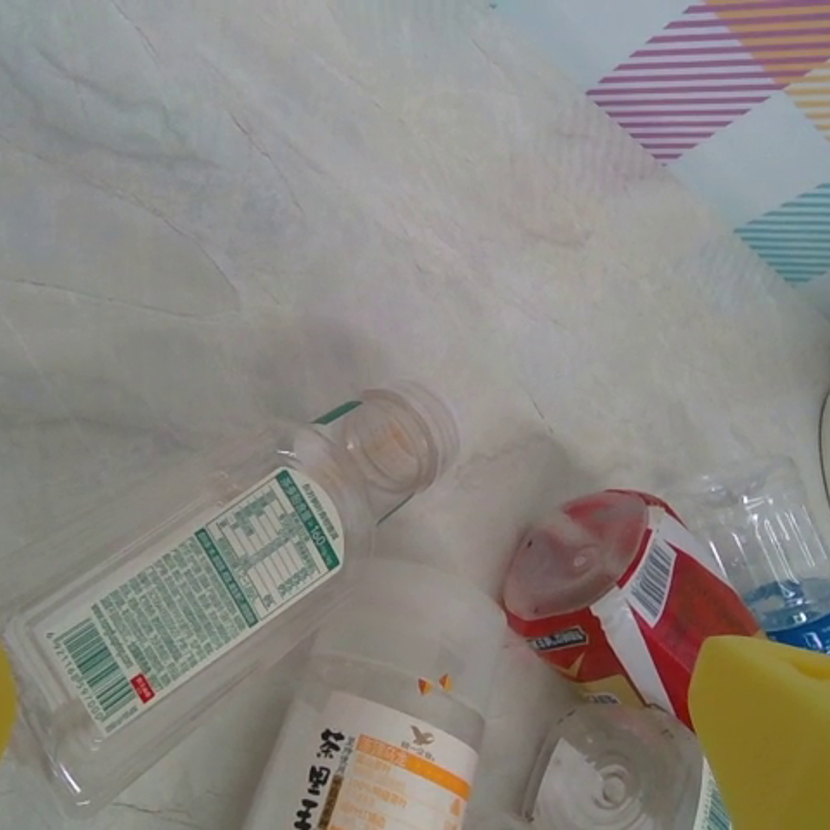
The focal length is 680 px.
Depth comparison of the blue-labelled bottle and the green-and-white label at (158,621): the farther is the blue-labelled bottle.
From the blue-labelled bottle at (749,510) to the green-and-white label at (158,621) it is 287 mm.
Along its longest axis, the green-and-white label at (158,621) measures 75 mm.
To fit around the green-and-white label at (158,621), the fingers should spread 29 mm.
